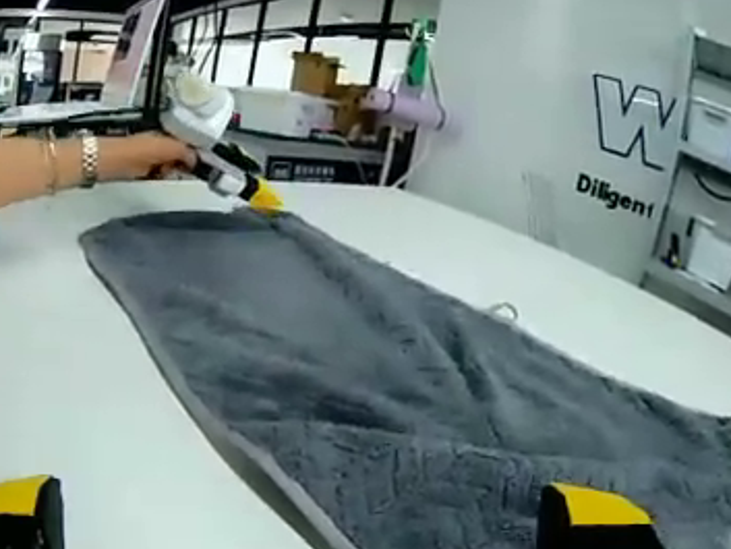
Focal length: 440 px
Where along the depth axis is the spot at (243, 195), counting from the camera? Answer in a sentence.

It's about 533 millimeters away.

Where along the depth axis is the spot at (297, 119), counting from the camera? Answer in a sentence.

It's about 2199 millimeters away.

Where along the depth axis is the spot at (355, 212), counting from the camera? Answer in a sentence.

It's about 805 millimeters away.

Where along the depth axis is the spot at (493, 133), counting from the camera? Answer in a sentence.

It's about 2484 millimeters away.

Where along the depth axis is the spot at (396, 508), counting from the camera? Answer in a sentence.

It's about 187 millimeters away.

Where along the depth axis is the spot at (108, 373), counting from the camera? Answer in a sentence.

It's about 234 millimeters away.

